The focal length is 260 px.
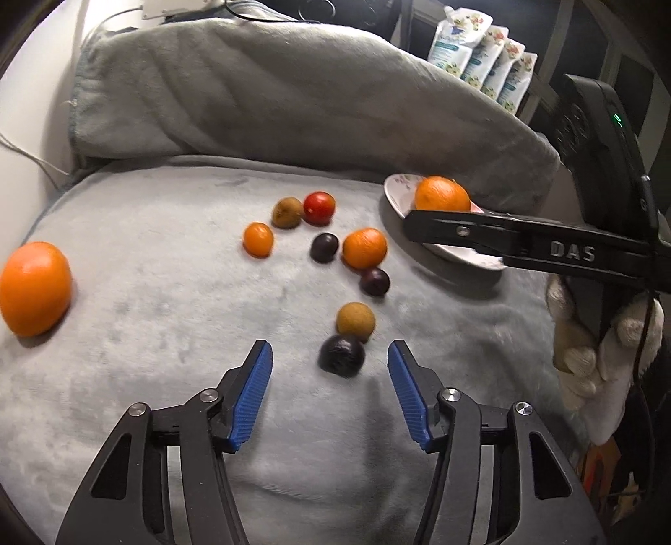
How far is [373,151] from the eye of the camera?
302mm

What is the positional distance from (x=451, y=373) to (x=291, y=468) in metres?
0.127

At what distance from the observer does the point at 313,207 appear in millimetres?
232

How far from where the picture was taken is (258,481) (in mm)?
95

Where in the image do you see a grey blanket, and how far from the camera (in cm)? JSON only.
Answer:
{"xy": [167, 335], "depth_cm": 13.5}

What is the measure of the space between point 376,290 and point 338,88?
22.4 cm

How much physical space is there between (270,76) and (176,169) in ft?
0.510

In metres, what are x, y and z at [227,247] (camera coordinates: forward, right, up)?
(0.198, -0.084, 0.026)

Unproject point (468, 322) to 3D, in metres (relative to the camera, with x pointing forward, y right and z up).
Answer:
(0.206, 0.124, -0.040)

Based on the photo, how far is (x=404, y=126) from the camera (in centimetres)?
27.6

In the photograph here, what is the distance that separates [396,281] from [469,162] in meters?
0.277

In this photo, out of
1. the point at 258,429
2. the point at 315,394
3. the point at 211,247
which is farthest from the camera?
the point at 211,247

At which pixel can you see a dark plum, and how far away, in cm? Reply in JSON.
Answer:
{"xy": [341, 356], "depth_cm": 14.4}

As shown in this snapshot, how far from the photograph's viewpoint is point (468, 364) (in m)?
0.173

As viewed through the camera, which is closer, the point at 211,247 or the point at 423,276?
the point at 211,247

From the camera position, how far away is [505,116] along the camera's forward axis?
0.907ft

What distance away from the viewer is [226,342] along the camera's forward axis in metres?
0.146

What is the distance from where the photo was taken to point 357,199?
0.295m

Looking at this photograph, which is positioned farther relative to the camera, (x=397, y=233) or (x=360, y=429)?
(x=397, y=233)
